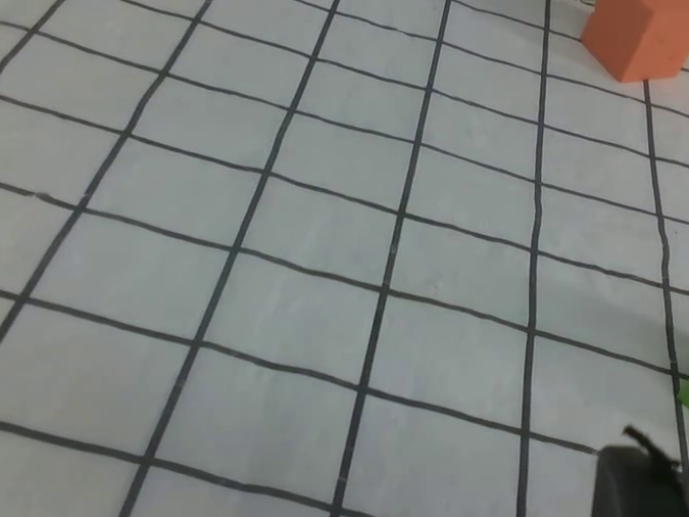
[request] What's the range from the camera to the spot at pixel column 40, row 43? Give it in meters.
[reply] Around 0.345 meters.
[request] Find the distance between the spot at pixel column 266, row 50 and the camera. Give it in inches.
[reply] Depth: 14.7 inches.
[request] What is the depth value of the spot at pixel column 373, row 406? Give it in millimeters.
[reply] I'd say 256 millimeters.
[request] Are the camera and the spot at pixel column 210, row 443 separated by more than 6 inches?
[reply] yes
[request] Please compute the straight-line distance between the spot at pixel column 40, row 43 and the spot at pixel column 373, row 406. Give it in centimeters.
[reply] About 19.1 centimeters apart.
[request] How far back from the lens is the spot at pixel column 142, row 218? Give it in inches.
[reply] 11.4 inches or so.
